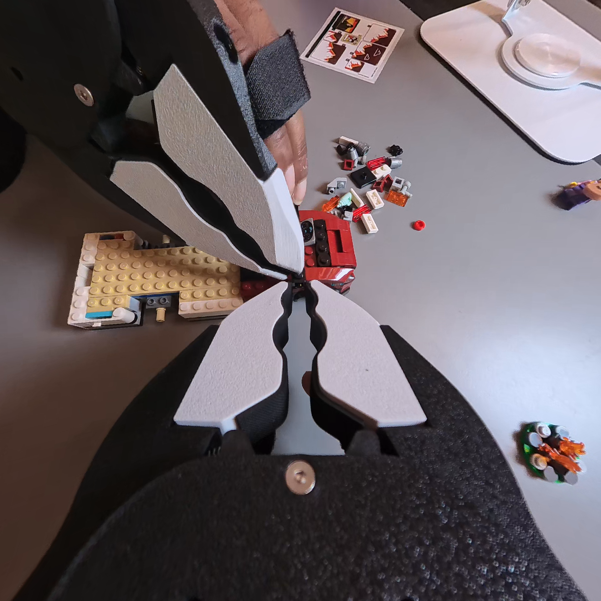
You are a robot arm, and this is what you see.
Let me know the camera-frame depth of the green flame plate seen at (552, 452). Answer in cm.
Depth: 14.4 centimeters.
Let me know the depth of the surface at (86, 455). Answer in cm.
Depth: 15.0 centimeters.
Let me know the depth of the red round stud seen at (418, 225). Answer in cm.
Depth: 20.3 centimeters.
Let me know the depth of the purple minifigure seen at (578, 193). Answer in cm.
Depth: 20.5 centimeters.
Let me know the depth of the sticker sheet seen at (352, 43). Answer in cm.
Depth: 27.1 centimeters.
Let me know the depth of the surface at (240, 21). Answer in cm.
Depth: 8.8 centimeters.
